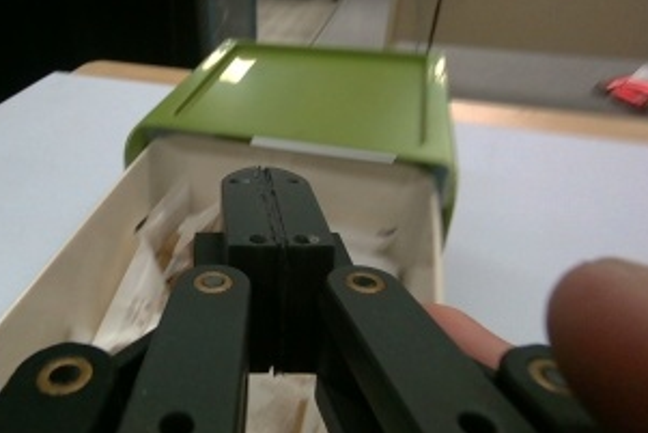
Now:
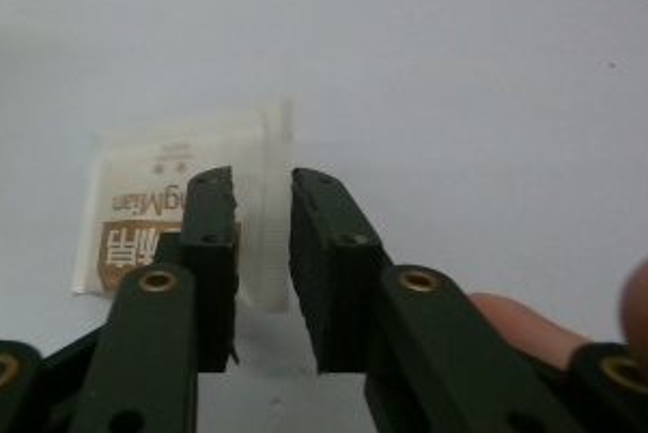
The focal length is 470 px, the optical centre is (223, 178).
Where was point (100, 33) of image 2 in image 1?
[531, 266]
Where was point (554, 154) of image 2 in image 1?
out of view
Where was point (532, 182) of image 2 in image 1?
out of view
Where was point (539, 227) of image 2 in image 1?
out of view
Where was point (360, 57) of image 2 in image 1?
out of view
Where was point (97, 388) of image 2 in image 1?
on the gripper
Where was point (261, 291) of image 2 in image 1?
out of view
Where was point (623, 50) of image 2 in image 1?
out of view
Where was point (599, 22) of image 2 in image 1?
out of view
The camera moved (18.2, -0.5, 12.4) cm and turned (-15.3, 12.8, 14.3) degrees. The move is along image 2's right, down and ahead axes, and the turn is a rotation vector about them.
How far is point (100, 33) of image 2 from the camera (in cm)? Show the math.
Match in image 1: (531, 266)
Lens distortion: small
Without the rotation = (531, 266) rotated by (15.3, -12.8, -14.3) degrees = (396, 79)
Shift in x = 396 − 100 = 296 px
Pixels from centre = 396 − 223 = 173 px
Depth = (focal length × move right − pixels from centre × move ahead) / shift = (470 × 18.2 − 173 × 12.4) / 296 = (8554 − 2145.2) / 296 = 6408.8 / 296 = 21.7 cm
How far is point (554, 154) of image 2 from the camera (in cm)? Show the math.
Match in image 1: out of view, so can't triangulate
Depth by eye ≈ 15.1 cm
